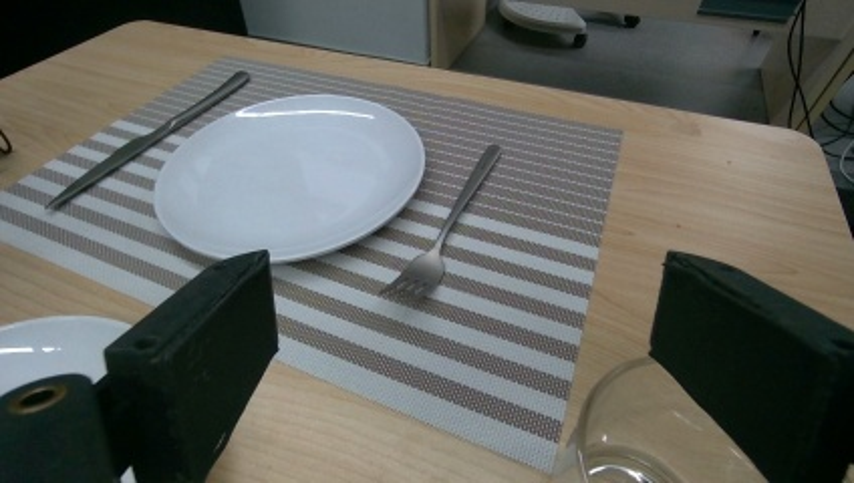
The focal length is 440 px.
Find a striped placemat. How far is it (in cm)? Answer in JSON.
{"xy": [460, 359], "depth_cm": 23.9}
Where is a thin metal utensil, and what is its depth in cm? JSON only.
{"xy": [139, 143], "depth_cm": 38.1}
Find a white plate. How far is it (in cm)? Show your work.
Position in the image: (295, 176)
Edges: (155, 209), (422, 149)
Span in pixels = √((422 - 155)² + (209 - 149)²) = 274 px
Actual span ≈ 19.7 cm
Depth = focal length · actual span / span in pixels = 440 · 19.7 / 274 = 31.6 cm
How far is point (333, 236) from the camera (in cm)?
28.5
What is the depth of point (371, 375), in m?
0.23
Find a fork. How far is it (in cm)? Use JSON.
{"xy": [419, 278], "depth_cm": 27.4}
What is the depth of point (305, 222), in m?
0.31
